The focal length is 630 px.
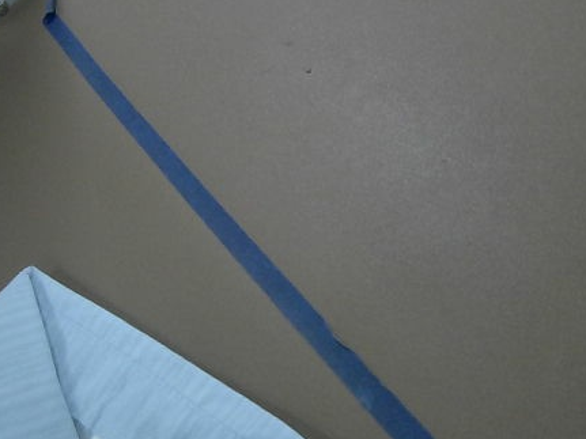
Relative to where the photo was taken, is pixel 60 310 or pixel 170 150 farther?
pixel 170 150

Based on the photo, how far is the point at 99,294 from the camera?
26.7 centimetres

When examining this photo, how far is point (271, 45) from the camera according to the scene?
0.298 m

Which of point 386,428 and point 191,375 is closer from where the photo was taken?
point 386,428

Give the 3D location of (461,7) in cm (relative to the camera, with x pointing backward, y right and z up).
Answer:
(-27.2, 7.2, 9.1)

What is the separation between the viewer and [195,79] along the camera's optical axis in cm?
30.4

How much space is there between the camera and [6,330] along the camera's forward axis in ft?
0.876

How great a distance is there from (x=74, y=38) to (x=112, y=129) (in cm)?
7.7

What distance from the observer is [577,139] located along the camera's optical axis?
0.229m

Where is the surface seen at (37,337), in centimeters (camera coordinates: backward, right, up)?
(-26.2, -10.8, -5.0)

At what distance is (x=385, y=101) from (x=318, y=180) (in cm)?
4.4

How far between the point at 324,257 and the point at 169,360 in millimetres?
70

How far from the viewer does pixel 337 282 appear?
0.233m

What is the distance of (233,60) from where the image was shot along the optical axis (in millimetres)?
302

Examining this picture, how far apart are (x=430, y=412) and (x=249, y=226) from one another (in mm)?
101

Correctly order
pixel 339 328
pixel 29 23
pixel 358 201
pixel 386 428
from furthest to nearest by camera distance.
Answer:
pixel 29 23 → pixel 358 201 → pixel 339 328 → pixel 386 428

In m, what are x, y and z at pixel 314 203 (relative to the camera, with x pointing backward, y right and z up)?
(-0.252, 0.009, 0.007)

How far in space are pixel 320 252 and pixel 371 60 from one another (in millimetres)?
92

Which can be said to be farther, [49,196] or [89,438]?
[49,196]

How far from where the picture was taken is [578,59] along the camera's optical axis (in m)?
0.243

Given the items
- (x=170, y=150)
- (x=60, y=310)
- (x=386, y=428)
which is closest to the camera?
(x=386, y=428)

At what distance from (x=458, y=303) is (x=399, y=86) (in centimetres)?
9.8

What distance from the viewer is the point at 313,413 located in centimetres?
21.4
